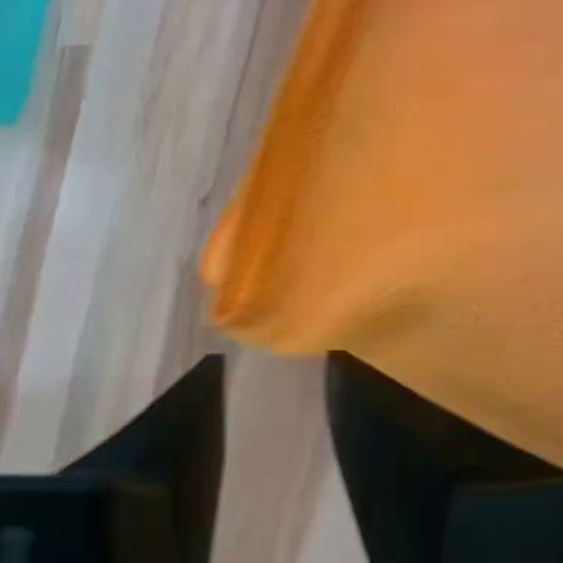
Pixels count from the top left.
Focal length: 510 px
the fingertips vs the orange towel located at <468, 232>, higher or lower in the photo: Lower
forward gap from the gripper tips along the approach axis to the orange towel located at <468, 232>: 3 cm
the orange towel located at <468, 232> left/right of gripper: Right
